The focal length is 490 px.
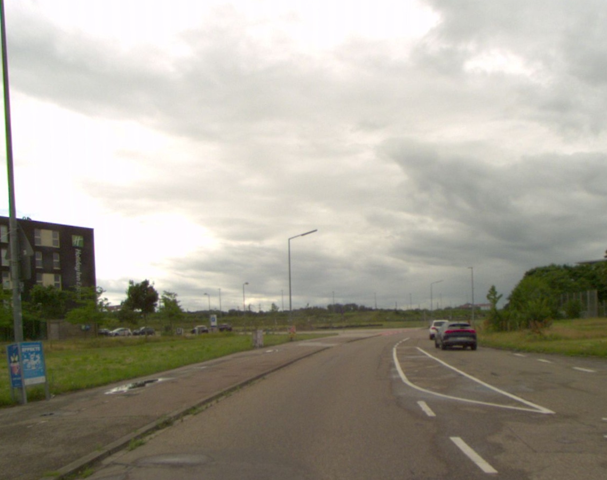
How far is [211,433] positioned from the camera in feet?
23.9

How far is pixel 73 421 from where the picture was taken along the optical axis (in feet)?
27.0

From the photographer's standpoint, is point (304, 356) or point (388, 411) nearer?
point (388, 411)

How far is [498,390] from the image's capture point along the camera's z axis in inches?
432

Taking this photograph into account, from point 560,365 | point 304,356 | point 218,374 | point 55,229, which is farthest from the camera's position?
point 55,229

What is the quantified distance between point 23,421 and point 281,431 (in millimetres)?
4798

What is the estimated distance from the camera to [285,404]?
9.76 metres

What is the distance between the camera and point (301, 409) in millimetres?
9119

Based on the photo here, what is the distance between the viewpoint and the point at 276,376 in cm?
1482

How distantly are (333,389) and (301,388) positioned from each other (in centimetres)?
89

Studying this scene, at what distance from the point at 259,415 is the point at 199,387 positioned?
391 cm

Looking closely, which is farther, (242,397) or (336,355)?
(336,355)

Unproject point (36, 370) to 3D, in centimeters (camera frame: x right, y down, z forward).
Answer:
(-548, 270, 988)

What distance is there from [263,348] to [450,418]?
68.2 feet

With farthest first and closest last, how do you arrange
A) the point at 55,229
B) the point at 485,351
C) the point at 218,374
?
the point at 55,229 → the point at 485,351 → the point at 218,374

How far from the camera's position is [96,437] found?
699 centimetres

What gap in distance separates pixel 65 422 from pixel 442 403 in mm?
7127

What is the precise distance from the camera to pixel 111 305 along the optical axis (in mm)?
50319

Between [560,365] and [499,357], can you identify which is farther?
[499,357]

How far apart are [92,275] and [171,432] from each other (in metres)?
70.9

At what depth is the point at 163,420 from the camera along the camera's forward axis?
8162 millimetres

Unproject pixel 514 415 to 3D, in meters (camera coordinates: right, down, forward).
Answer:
(3.70, 3.03, 7.93)

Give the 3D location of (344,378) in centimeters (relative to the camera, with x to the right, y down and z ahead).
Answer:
(124, 409, 1382)
